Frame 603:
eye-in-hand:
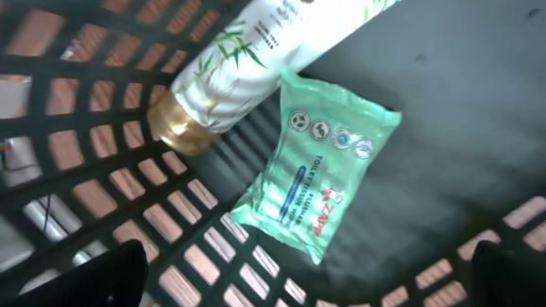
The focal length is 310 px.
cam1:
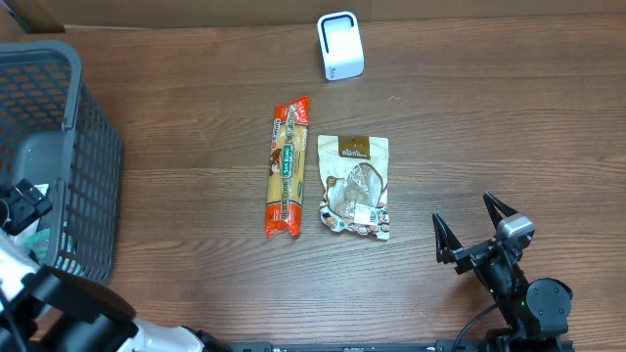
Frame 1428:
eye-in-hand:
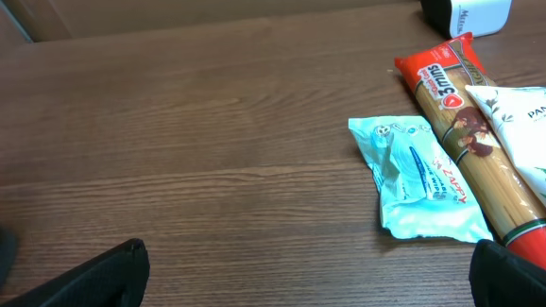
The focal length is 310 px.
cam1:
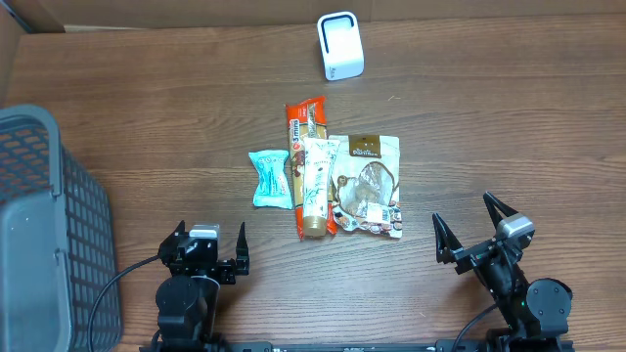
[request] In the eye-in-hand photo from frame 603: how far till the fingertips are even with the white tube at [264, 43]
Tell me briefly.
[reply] 12.4 cm ahead.
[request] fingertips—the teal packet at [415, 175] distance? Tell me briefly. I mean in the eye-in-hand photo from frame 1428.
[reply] approx 17.6 cm
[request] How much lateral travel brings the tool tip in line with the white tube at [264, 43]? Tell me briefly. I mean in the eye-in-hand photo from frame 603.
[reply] 2.3 cm to the left, roughly.
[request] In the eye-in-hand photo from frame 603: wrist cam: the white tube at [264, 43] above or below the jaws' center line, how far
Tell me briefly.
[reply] That's 4.8 cm up, gripper frame.
